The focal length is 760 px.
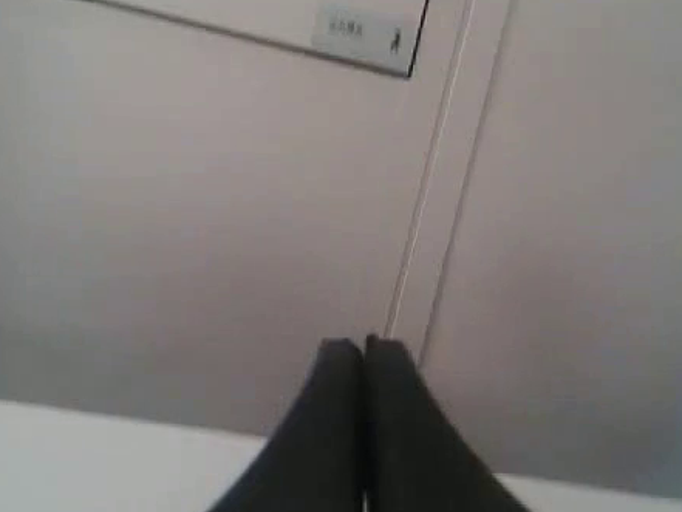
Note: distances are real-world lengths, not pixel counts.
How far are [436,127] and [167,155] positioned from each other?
367 millimetres

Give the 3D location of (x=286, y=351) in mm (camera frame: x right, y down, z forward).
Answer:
(-76, 134, 1088)

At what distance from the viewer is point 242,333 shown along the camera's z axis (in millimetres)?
1074

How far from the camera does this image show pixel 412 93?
102.8cm

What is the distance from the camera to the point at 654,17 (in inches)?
41.16

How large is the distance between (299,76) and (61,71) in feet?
1.001

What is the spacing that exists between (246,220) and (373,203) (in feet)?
0.581

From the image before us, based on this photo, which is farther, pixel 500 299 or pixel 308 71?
pixel 500 299

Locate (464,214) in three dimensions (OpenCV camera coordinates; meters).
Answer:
(0.176, -0.059, 1.078)

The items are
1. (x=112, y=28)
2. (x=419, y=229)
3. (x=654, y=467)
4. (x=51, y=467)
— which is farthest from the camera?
(x=654, y=467)

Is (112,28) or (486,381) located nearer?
(112,28)

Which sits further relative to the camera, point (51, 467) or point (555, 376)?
point (555, 376)

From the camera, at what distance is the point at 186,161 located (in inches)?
39.98

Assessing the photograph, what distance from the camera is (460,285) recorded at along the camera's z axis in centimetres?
110.1

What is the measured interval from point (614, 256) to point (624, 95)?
0.234 m

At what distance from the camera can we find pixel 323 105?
102.2cm

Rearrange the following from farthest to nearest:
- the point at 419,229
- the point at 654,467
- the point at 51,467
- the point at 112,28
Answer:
the point at 654,467
the point at 419,229
the point at 112,28
the point at 51,467

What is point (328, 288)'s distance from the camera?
1.078 metres

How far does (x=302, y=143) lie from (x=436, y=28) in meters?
0.241

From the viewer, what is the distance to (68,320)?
1038 mm

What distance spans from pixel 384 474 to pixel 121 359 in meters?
1.024

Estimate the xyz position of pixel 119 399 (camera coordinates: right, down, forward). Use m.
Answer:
(-0.299, 0.193, 1.063)

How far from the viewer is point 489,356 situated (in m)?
1.129
